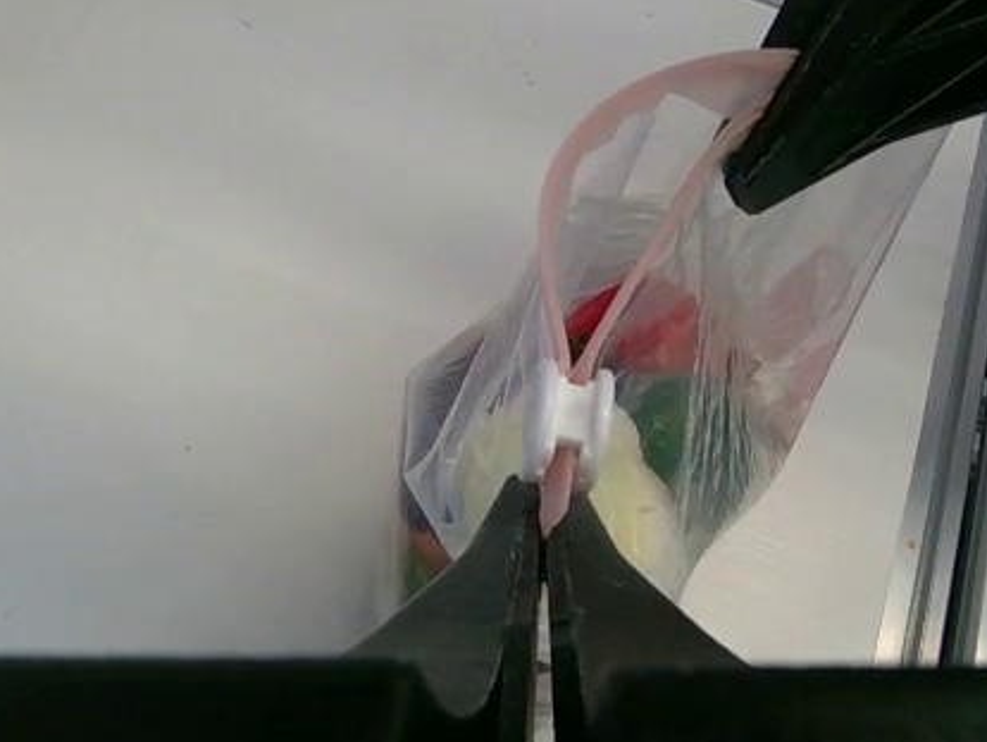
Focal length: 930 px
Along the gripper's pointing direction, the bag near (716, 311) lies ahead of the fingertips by 5.7 centimetres.
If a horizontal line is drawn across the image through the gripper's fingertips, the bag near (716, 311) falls above it.
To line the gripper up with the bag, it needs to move 3.4 centimetres right.
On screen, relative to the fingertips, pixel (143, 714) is lower.
